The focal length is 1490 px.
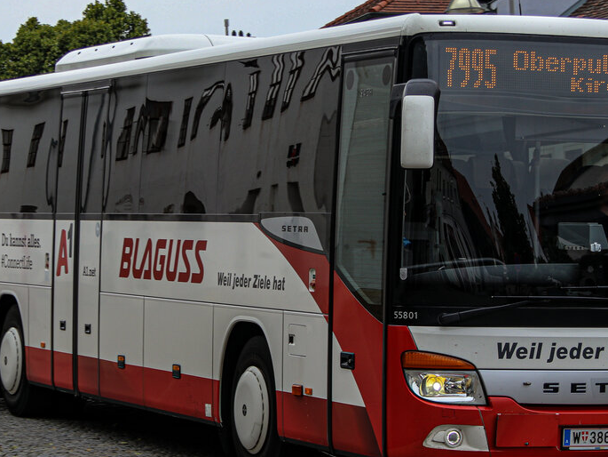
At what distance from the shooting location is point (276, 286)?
1019cm

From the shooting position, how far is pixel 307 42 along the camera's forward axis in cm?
1007

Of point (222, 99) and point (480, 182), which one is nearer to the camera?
point (480, 182)

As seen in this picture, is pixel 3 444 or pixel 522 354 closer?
pixel 522 354

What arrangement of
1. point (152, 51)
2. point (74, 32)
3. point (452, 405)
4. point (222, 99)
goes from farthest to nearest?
1. point (74, 32)
2. point (152, 51)
3. point (222, 99)
4. point (452, 405)

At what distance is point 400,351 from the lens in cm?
867

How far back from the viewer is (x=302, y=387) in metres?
9.76

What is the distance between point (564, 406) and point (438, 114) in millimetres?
1876

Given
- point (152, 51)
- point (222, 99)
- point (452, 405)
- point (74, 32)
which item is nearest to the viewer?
point (452, 405)

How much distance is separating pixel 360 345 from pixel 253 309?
1653mm

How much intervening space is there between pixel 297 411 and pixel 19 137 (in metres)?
6.39

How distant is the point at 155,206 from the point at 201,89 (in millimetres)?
1175

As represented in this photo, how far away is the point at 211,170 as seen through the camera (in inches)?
443

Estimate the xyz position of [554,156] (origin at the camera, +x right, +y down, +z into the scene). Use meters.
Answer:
(1.48, -0.43, 8.77)

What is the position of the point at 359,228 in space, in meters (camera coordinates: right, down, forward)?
(0.35, 0.00, 9.17)

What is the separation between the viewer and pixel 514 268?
868cm

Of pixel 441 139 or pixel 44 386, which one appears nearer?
pixel 441 139

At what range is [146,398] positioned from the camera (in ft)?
39.9

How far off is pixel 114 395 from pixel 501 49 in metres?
5.45

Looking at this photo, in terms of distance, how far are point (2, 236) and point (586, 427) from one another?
26.8ft

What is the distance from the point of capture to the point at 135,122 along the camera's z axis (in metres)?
12.6

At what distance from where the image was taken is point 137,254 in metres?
12.5

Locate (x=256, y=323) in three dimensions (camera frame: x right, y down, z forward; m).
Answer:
(-0.34, 0.66, 10.46)
